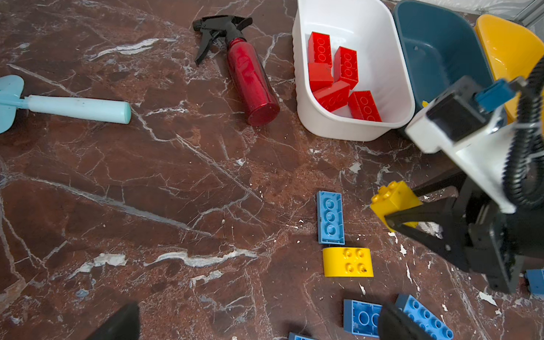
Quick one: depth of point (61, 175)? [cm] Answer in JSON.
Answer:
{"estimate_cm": 27}
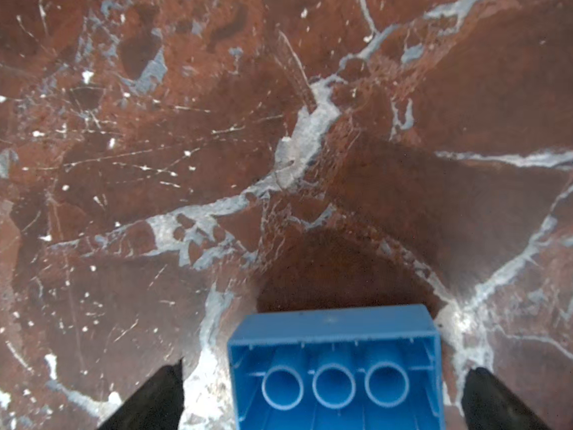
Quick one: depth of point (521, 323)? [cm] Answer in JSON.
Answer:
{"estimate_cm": 11}
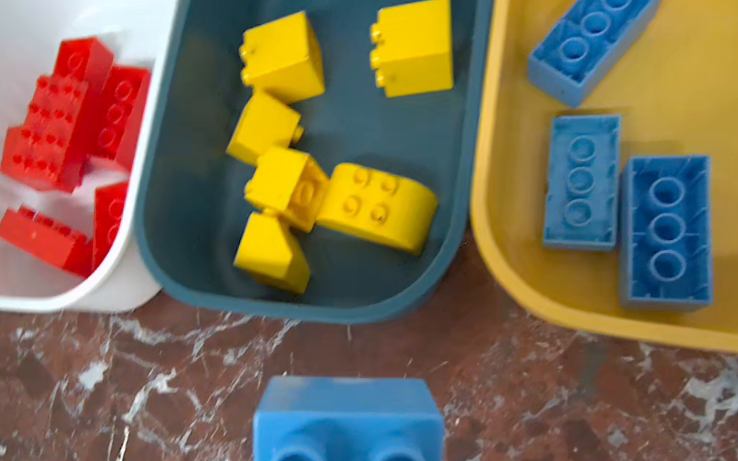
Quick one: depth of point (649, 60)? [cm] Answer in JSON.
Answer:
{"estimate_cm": 28}
